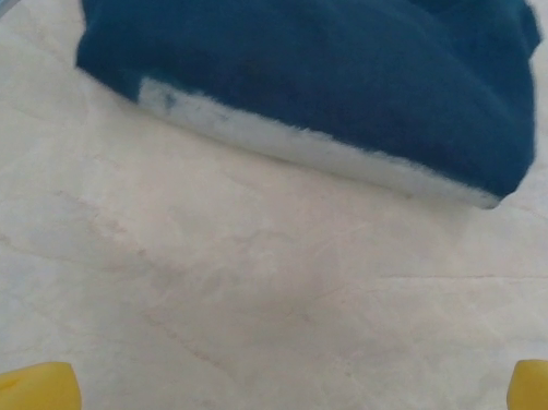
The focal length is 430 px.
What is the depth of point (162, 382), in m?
0.161
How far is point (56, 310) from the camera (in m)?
0.170
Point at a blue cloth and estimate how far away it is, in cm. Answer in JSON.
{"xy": [394, 58], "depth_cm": 19.4}
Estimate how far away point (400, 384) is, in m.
0.171
